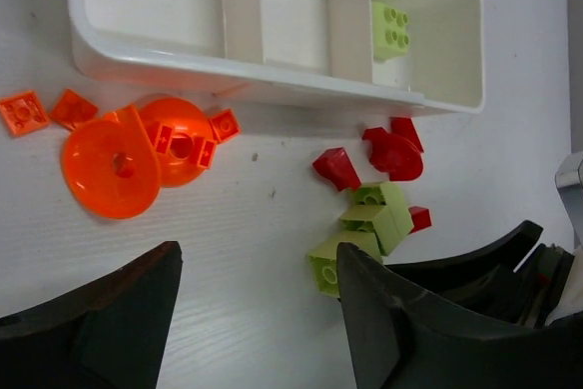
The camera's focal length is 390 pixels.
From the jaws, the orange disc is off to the left as seen in the photo.
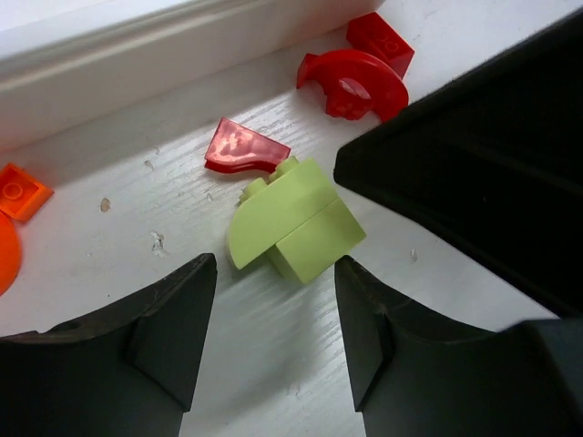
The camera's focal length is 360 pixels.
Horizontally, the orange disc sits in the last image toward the left.
